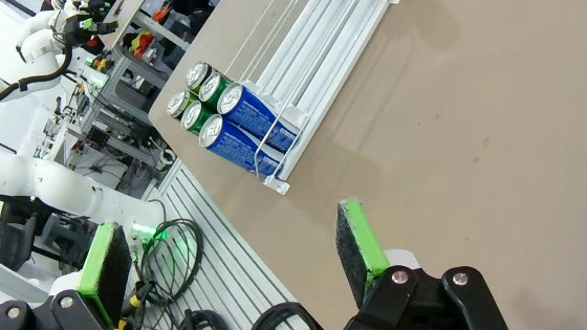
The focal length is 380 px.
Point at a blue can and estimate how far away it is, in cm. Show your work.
Position in the image: (220, 136)
Endpoints: (202, 126), (278, 167)
Apparent size = sqrt((278 - 202)^2 + (167 - 126)^2) = 86 px
True size: about 12.8 cm
Depth = focal length * true size / apparent size = 380 * 12.8 / 86 = 56.6 cm
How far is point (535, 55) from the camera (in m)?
0.365
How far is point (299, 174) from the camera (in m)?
0.584
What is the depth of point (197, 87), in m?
0.583
